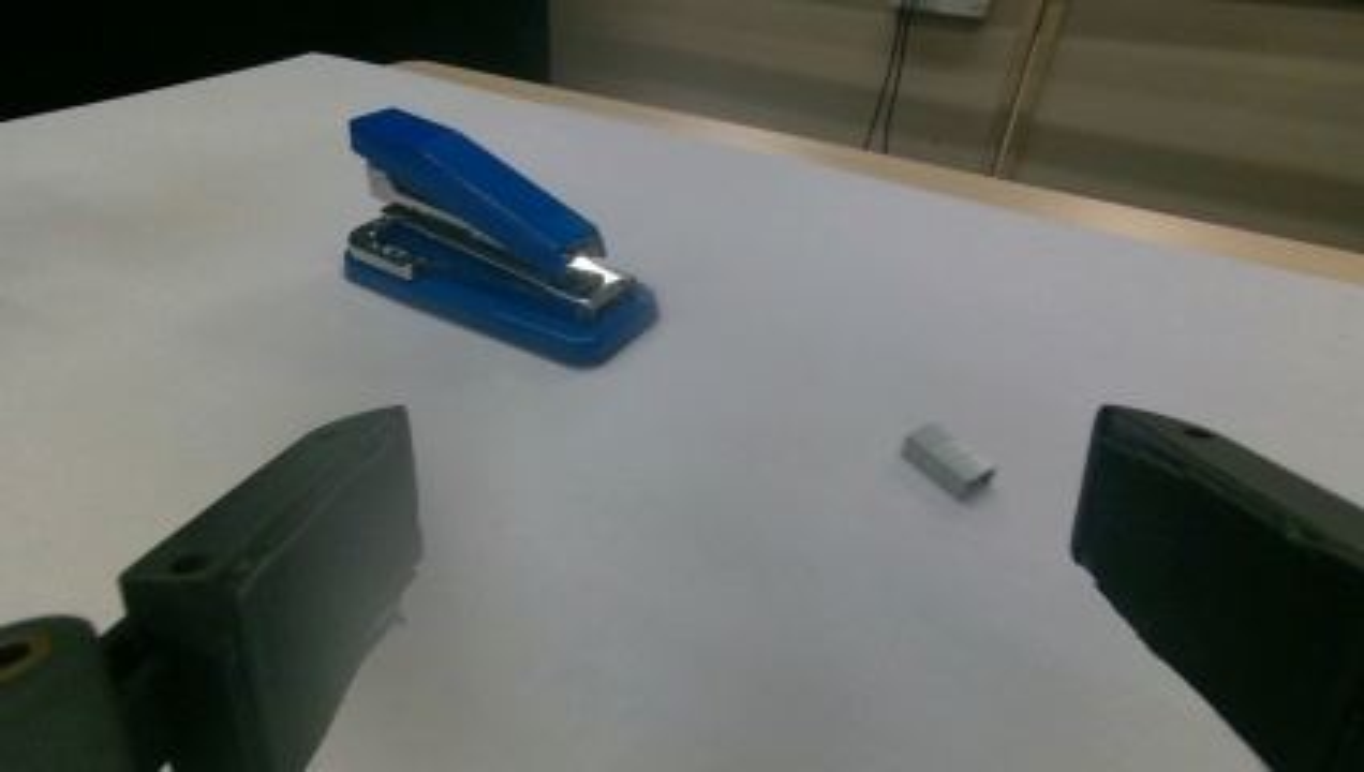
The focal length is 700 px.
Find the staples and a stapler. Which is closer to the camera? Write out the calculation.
Staples: pixel (950, 461), depth ≈ 20.4 cm
Stapler: pixel (490, 242), depth ≈ 25.9 cm
Depths: 20.4 < 25.9
Closer: staples
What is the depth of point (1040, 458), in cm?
21.3
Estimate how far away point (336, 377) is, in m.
0.24
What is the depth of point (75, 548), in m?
0.18
